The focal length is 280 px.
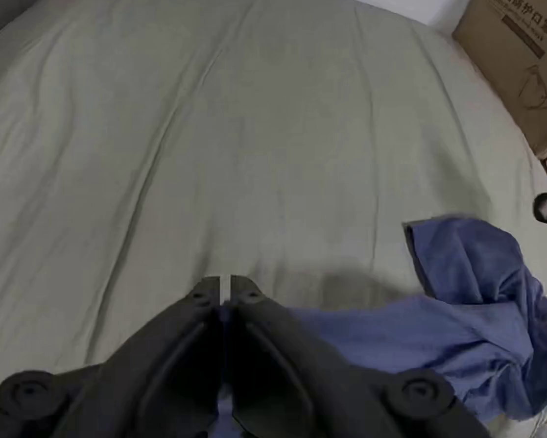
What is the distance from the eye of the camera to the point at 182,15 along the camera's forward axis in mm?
439

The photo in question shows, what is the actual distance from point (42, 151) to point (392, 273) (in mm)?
440

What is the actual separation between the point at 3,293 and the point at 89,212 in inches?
5.23

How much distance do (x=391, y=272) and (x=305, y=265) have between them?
0.102 m

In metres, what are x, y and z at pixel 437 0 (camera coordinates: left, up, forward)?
(-0.635, 0.716, 0.677)

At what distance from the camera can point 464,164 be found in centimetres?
41.7

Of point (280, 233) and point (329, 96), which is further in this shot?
point (329, 96)

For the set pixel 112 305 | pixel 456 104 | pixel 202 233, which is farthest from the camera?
pixel 456 104

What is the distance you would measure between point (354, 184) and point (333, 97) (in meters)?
0.161

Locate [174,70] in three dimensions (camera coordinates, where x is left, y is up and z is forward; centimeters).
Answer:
(14.6, 22.3, 36.0)

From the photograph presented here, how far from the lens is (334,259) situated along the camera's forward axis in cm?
29.0

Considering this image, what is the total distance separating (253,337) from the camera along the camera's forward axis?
0.083 meters

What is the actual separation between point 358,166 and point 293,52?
25.8 centimetres

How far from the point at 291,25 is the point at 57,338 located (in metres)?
0.652

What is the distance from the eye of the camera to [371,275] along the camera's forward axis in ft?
0.959

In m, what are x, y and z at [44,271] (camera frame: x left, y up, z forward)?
(0.218, -0.064, 0.209)

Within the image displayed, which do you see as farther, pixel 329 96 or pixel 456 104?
pixel 456 104

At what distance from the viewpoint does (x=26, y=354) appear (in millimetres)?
173

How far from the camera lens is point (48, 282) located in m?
0.206

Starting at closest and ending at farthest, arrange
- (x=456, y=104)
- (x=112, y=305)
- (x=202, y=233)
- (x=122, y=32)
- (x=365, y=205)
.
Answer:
(x=112, y=305) < (x=202, y=233) < (x=365, y=205) < (x=122, y=32) < (x=456, y=104)

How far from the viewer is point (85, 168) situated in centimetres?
26.2

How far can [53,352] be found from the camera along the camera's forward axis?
18.4 centimetres

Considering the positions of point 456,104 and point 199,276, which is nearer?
point 199,276
